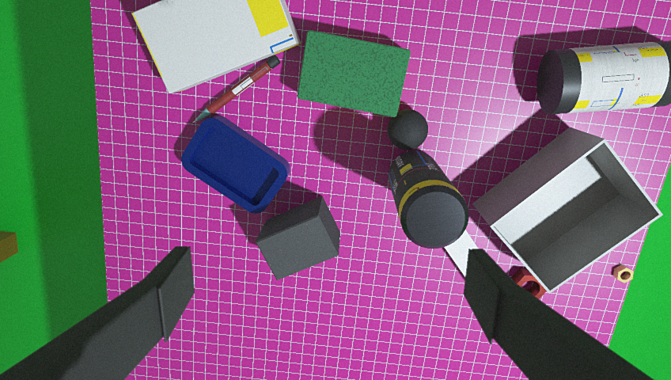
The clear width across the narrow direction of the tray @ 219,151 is 47 millimetres.
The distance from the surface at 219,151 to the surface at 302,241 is 130 millimetres.
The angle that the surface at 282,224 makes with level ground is 90 deg.
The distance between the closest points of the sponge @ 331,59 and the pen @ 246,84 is 24 millimetres.
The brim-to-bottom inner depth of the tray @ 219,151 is 13 millimetres.
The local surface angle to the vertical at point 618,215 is 0 deg.
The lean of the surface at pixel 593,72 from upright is 73 deg.
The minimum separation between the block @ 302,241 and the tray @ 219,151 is 15 millimetres.
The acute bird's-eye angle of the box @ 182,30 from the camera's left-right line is 20 deg.
